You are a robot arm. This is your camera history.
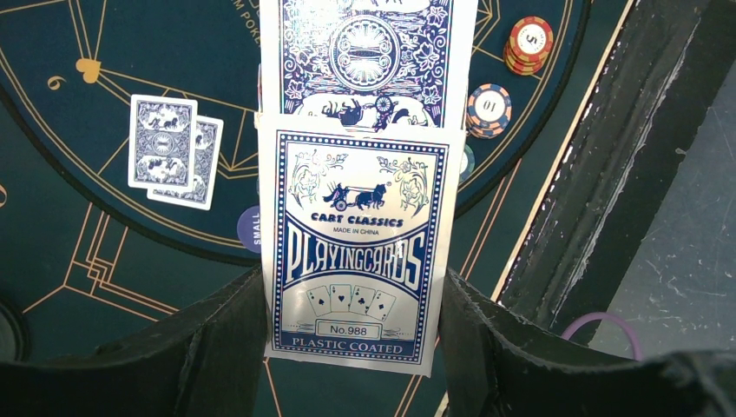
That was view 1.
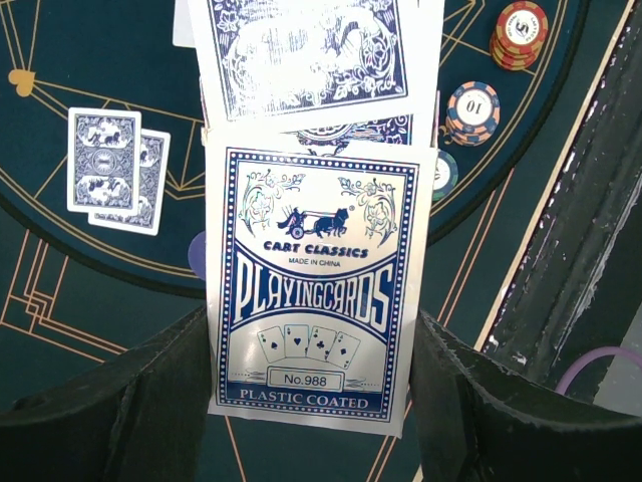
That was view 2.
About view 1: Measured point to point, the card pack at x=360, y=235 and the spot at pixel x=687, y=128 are 0.413 metres apart.
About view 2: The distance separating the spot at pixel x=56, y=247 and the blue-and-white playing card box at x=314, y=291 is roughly 0.349 metres.
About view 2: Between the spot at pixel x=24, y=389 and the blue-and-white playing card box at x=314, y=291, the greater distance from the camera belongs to the spot at pixel x=24, y=389.
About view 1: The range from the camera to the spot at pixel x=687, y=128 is 0.369 metres.
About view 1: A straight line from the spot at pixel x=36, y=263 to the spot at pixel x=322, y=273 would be 0.406 metres long.
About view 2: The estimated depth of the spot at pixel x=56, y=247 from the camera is 0.386 metres.
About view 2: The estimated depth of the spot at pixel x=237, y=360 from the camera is 0.129 metres.
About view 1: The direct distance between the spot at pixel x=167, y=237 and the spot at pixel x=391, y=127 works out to 0.332 metres.
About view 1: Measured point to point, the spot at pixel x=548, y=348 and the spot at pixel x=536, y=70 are 0.346 metres apart.
